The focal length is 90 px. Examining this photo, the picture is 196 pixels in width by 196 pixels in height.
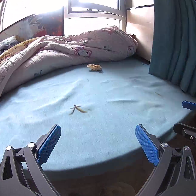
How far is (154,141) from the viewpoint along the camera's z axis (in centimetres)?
6.9

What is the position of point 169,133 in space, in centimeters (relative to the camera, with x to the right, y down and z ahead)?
(18.0, 8.8, 17.1)

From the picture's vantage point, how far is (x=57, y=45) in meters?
0.438

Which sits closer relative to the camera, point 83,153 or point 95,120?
point 83,153

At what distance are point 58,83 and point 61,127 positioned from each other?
0.235 metres

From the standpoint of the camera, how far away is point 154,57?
1.277 ft

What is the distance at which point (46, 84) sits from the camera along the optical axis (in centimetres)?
35.9

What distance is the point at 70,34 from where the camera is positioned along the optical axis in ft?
1.922

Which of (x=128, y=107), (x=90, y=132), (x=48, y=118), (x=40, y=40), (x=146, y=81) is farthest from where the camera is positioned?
(x=40, y=40)

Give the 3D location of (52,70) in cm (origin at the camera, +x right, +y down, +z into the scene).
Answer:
(-26.0, -15.6, 47.3)

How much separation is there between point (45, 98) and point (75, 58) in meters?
0.323

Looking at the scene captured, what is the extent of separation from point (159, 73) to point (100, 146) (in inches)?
18.78

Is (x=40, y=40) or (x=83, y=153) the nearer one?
(x=83, y=153)

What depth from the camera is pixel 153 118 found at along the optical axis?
20.6 cm

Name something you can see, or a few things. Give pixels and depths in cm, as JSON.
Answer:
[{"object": "light blue bed sheet", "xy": [115, 93], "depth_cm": 29.6}, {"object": "thin yellow-brown peel scrap", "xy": [78, 109], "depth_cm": 23.7}, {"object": "bunched pink patterned quilt", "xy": [73, 48], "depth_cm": 49.1}, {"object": "crumpled tan paper wad", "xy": [94, 67], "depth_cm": 44.8}]

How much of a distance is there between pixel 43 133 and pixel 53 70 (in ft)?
1.365

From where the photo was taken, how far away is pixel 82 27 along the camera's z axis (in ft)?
2.212

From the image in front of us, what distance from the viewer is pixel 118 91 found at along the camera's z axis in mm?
307
